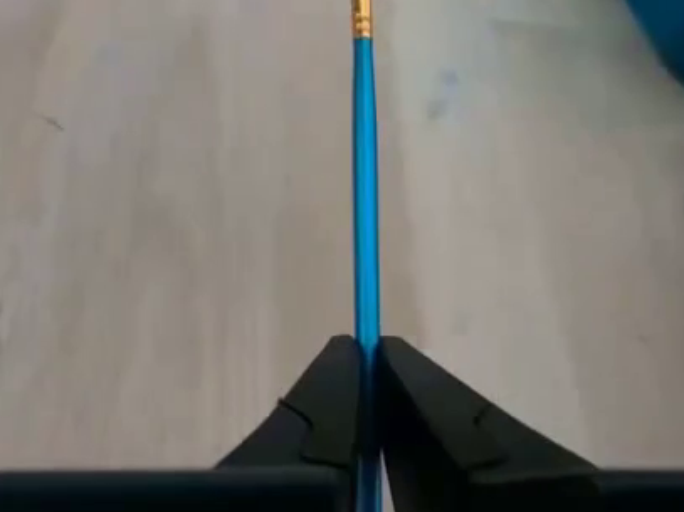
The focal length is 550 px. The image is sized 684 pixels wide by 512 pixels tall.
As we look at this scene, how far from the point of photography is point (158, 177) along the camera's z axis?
7.43 inches

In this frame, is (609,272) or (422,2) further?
(422,2)

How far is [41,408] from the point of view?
0.479 ft

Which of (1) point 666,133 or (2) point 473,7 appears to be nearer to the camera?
(1) point 666,133

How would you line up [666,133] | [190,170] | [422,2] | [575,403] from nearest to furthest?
[575,403] → [190,170] → [666,133] → [422,2]

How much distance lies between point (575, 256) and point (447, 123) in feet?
0.232

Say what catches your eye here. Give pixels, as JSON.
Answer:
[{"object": "held brush", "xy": [363, 178]}]

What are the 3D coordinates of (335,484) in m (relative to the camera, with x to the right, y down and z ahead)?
(0.000, 0.015, 0.034)

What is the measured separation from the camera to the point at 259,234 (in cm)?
18.4

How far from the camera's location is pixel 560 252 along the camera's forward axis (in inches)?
7.77

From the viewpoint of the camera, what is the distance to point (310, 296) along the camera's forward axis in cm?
17.5

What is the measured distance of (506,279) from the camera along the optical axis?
18.9 centimetres

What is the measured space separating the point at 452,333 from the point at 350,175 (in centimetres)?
6.8

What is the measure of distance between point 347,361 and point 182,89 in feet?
0.518

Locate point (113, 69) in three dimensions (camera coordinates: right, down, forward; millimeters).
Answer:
(-90, -74, 210)

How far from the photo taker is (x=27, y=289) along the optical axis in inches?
6.38

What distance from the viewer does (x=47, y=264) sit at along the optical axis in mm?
167

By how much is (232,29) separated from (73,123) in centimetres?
7.9
